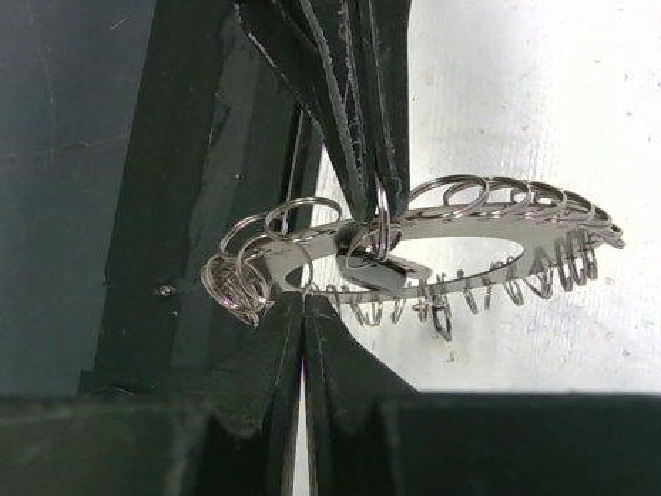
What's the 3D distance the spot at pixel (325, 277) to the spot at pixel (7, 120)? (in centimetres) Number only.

31.8

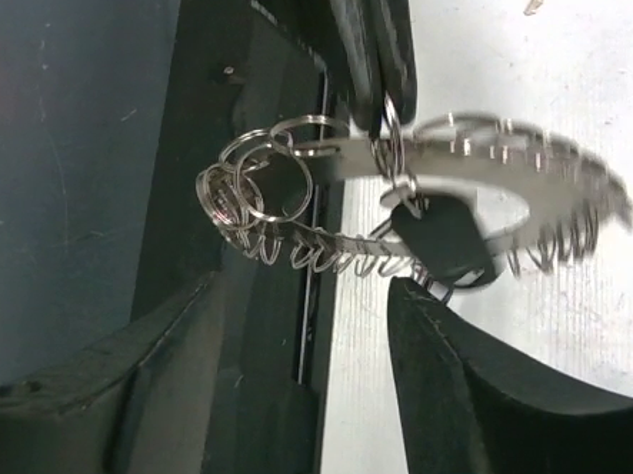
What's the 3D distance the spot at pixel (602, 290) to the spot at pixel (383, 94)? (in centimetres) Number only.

27.9

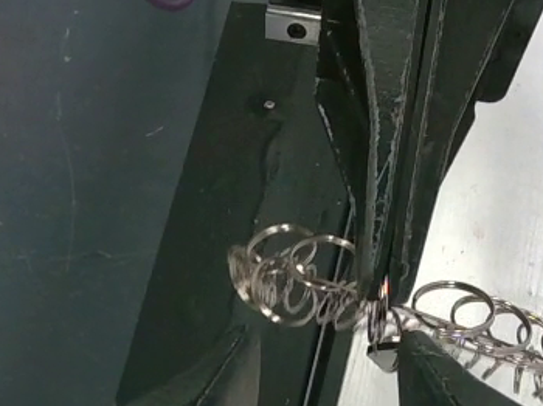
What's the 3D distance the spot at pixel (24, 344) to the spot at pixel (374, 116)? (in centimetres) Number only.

41.7

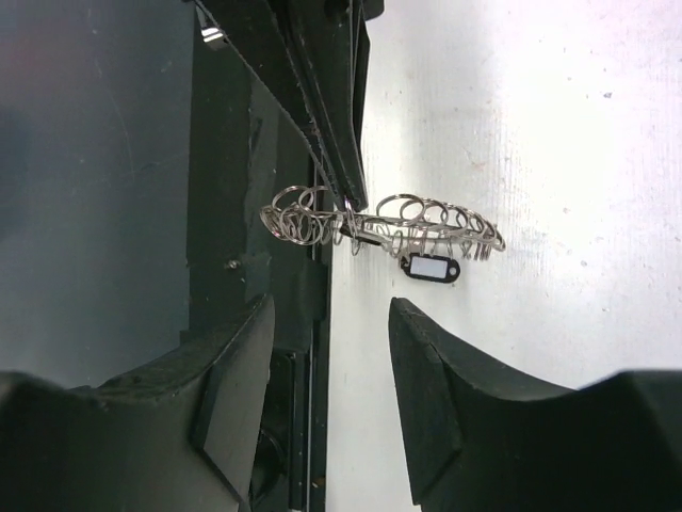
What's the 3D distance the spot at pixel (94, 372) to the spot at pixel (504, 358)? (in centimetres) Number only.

43.2

